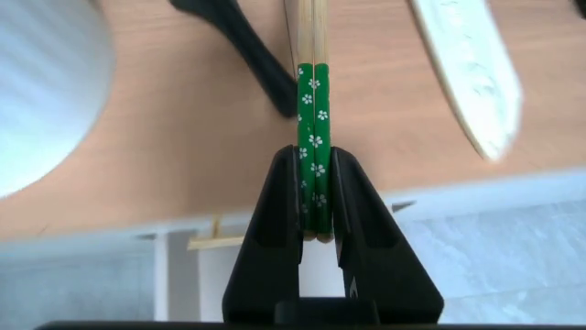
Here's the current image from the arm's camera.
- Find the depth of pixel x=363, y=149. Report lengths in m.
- Looks like 0.193 m.
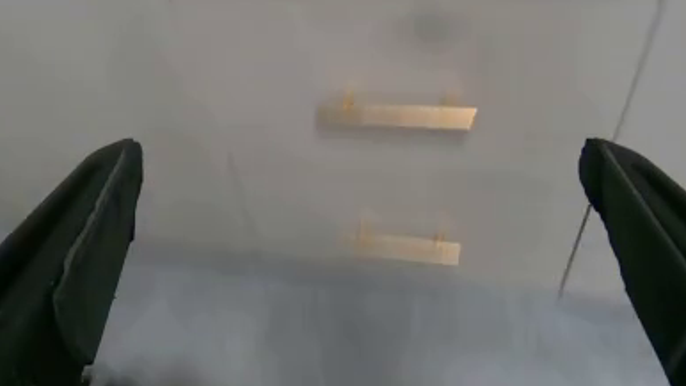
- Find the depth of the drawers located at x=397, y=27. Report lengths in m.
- Looks like 0.501 m.
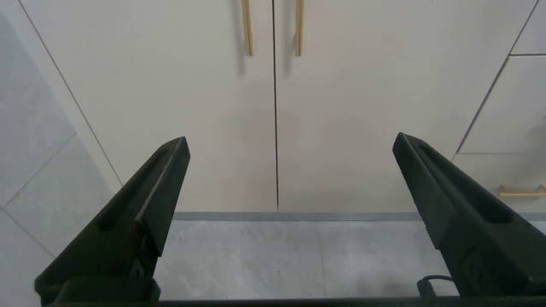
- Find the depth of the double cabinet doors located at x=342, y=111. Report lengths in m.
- Looks like 0.539 m.
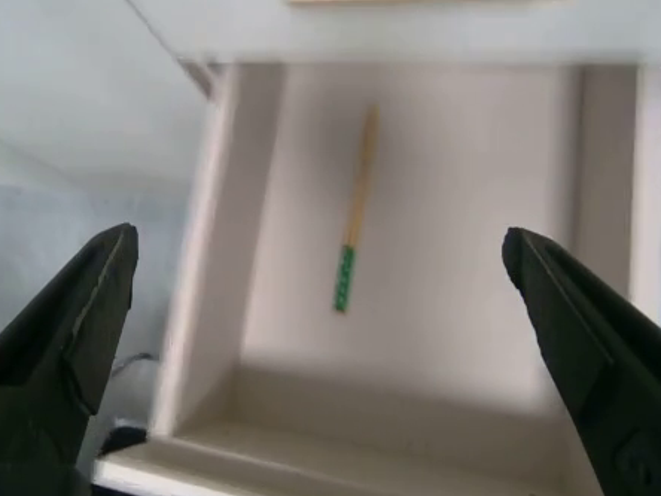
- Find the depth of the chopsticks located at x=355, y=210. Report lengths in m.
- Looks like 0.548 m.
